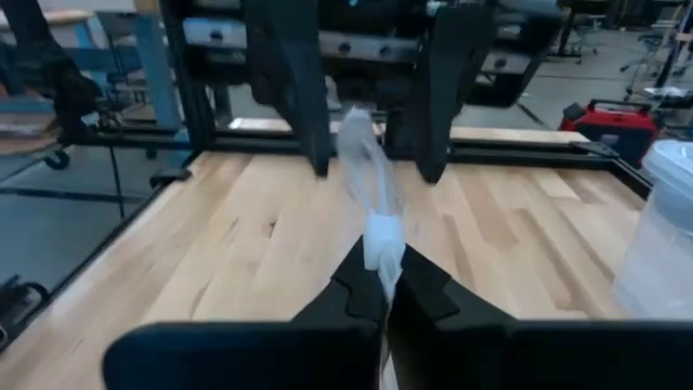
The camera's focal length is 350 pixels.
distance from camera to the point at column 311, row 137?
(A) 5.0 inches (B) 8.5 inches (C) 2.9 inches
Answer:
A
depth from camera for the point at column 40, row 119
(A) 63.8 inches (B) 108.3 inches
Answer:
A
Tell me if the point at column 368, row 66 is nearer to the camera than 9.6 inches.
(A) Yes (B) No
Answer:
A
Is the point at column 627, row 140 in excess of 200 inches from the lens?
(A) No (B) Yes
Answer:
A
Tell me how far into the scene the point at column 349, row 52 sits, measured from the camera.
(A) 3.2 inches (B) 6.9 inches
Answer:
B
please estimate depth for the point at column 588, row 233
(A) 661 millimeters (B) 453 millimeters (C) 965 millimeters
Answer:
B
